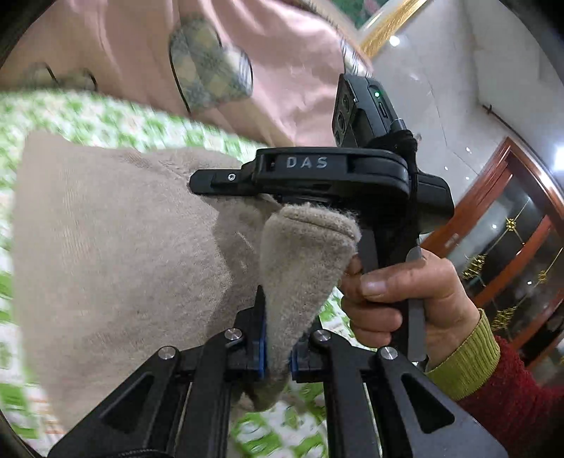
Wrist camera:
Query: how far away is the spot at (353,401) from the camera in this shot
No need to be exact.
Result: That's 4 centimetres.
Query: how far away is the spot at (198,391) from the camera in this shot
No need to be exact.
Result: That's 4 centimetres.
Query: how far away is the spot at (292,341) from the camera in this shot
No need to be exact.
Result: That's 7 centimetres.
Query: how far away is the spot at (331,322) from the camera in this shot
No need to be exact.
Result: That's 26 centimetres.
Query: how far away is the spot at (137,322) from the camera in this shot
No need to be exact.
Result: That's 9 centimetres.
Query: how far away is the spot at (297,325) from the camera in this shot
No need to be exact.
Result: That's 7 centimetres.
